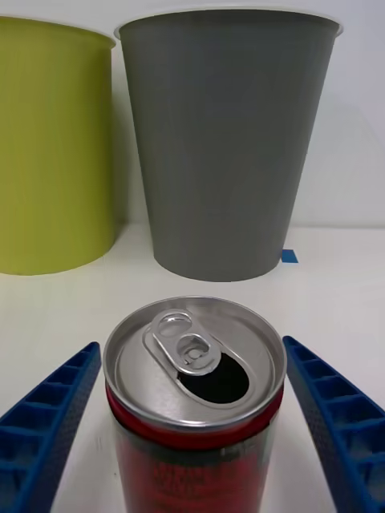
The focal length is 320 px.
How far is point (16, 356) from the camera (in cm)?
23.0
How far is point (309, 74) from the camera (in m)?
0.250
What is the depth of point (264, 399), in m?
0.079
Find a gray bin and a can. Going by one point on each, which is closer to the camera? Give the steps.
Gray bin: pixel (228, 143), depth ≈ 25.9 cm
Can: pixel (192, 377), depth ≈ 8.6 cm
Comparison: 8.6 < 25.9
Closer to the camera: can
